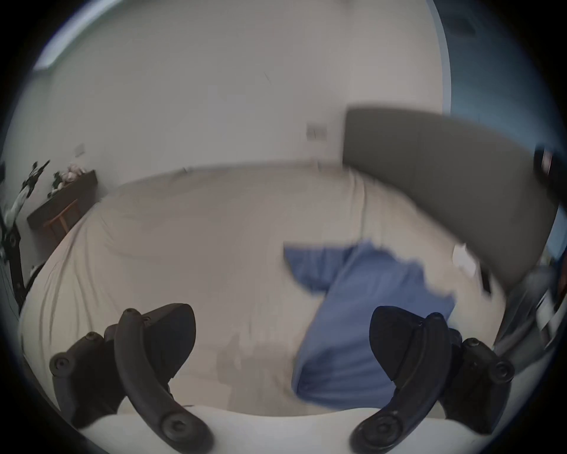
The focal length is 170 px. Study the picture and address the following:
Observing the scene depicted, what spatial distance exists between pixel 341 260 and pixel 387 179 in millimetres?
753

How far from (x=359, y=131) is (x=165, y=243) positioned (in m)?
1.323

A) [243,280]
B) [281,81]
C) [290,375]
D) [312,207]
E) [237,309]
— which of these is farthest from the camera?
[281,81]

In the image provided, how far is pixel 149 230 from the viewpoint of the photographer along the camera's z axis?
18.82 inches

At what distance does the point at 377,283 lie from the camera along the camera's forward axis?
0.339 metres

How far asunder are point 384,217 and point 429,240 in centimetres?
22.1

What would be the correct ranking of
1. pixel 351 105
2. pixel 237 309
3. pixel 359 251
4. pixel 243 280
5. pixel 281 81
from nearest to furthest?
pixel 237 309, pixel 243 280, pixel 359 251, pixel 281 81, pixel 351 105

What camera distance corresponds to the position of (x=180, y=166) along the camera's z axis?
1081 millimetres

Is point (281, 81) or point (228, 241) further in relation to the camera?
point (281, 81)

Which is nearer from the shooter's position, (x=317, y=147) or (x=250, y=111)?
(x=250, y=111)

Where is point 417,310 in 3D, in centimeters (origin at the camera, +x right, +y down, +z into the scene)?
(29.8, 18.5, 26.8)

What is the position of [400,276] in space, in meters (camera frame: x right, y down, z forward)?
(0.289, 0.122, 0.342)

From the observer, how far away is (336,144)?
4.142 feet

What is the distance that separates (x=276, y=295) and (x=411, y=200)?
0.833m

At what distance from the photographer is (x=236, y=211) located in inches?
23.94

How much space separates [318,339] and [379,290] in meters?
0.184

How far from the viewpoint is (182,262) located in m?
0.377

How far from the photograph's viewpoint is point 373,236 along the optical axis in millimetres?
507

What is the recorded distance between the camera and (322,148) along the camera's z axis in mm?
1263

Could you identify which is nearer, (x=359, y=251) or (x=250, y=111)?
(x=359, y=251)

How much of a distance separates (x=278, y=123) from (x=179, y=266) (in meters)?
1.147

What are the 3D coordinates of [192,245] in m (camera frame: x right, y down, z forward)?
(-0.262, 0.051, 0.434)

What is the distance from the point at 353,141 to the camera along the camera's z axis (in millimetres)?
1107
